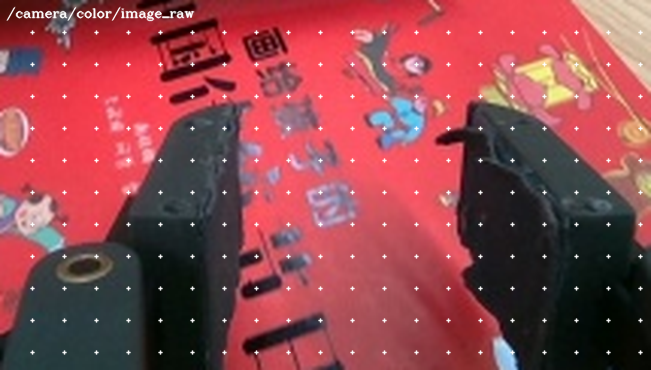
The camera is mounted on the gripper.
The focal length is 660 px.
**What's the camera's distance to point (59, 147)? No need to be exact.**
14 cm

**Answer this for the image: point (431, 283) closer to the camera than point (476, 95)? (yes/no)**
yes

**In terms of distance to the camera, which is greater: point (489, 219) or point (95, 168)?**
point (95, 168)

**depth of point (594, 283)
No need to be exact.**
7 cm

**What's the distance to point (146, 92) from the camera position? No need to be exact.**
15 cm

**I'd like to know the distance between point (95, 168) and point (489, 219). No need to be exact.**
8 cm

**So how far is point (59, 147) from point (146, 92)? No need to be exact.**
2 cm

